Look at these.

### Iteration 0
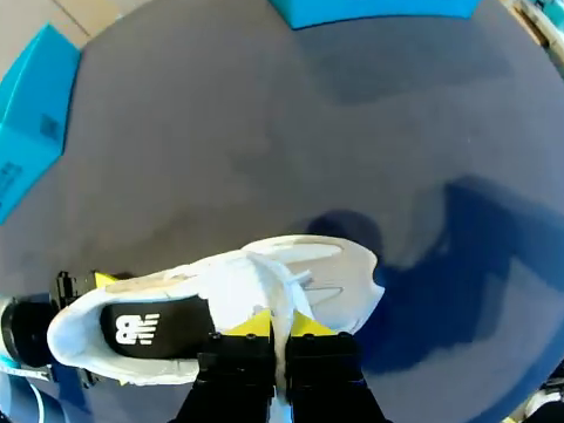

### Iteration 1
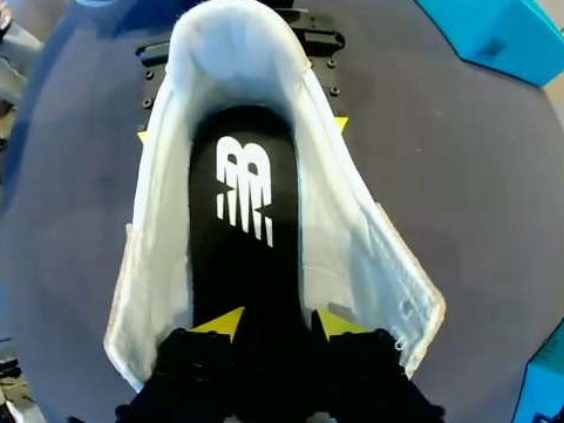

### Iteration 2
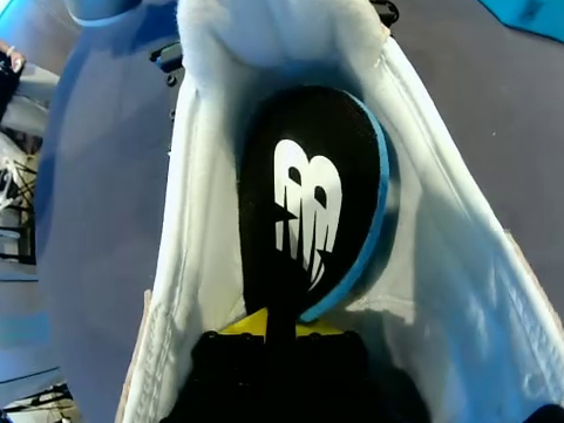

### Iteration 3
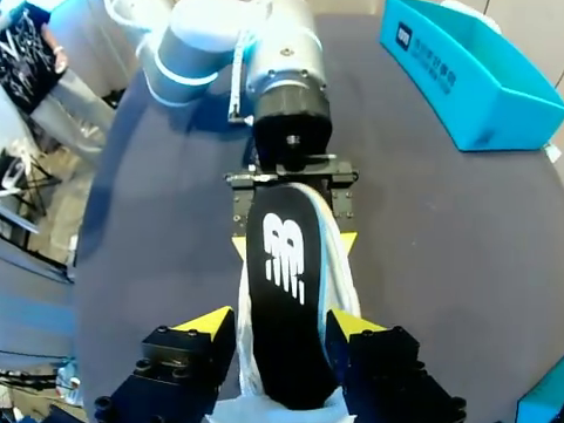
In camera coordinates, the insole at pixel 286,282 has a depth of 6.3 inches.
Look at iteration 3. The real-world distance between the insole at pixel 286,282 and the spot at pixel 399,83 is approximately 17.2 inches.
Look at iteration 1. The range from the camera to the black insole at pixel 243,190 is 5.0 inches.
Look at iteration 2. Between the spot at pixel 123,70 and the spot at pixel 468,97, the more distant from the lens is the spot at pixel 123,70.
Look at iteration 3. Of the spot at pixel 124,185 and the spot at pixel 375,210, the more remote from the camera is the spot at pixel 124,185.
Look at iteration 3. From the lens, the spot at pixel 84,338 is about 9.5 inches away.
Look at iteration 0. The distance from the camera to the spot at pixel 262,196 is 9.2 inches.
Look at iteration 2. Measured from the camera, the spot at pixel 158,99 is 7.2 inches away.
